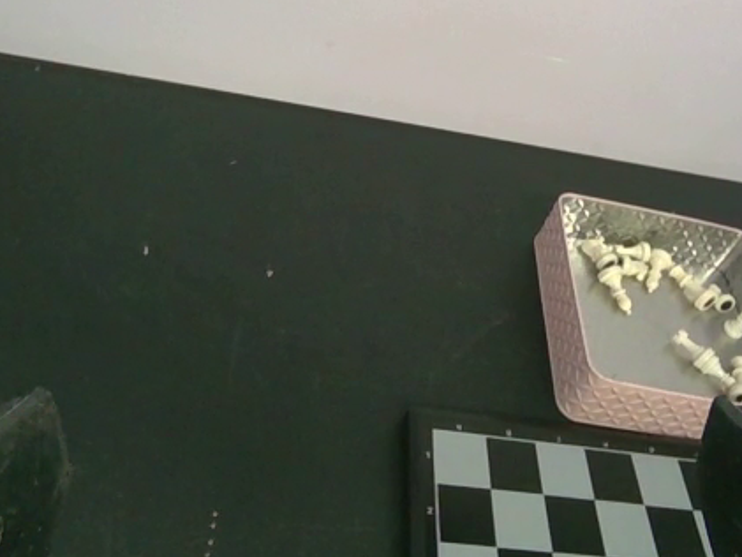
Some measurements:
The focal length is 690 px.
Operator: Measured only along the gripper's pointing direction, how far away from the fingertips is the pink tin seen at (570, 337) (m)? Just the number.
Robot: 0.305
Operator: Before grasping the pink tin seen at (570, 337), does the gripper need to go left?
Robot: no
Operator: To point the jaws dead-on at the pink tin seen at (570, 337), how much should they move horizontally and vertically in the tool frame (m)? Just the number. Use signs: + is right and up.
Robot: (0.121, -0.208)
